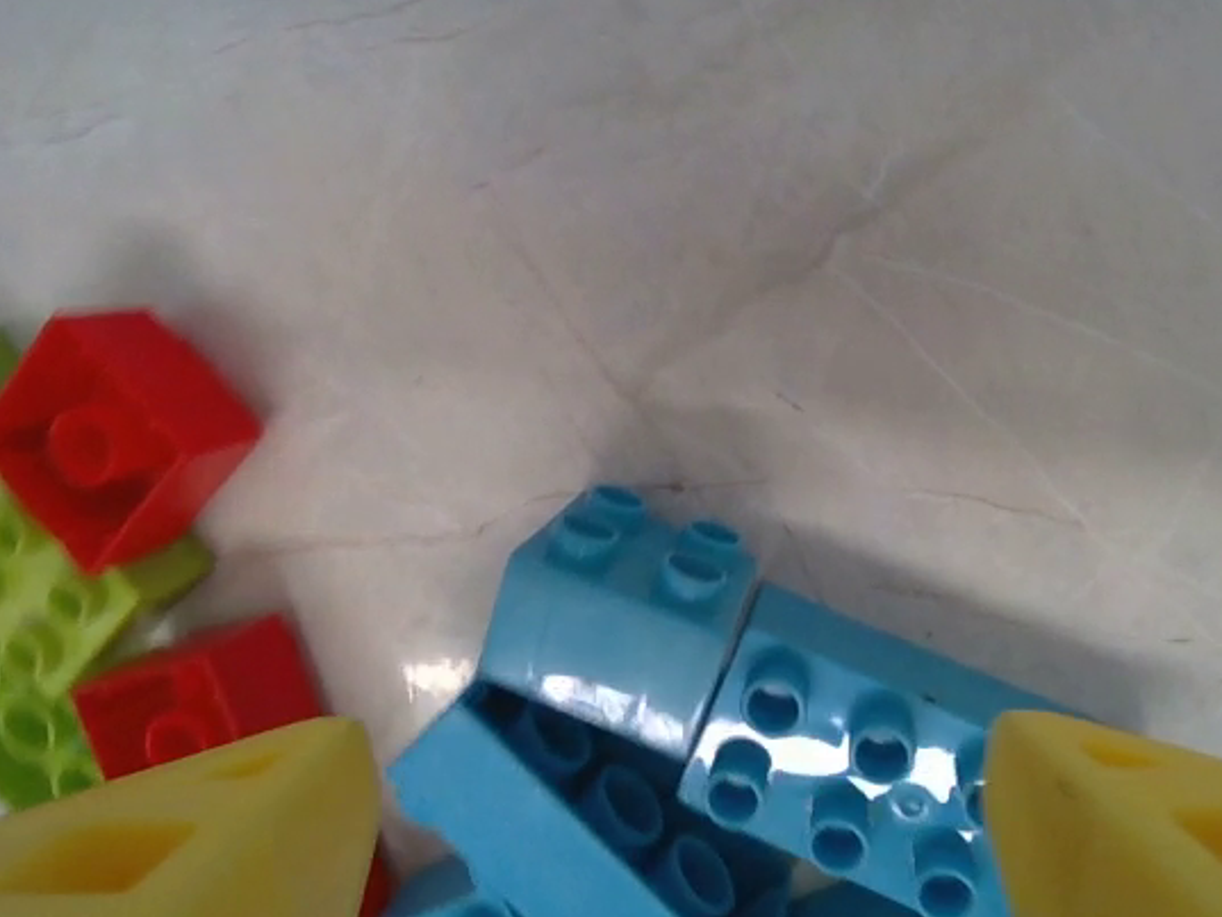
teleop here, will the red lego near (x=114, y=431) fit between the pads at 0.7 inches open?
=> Nope
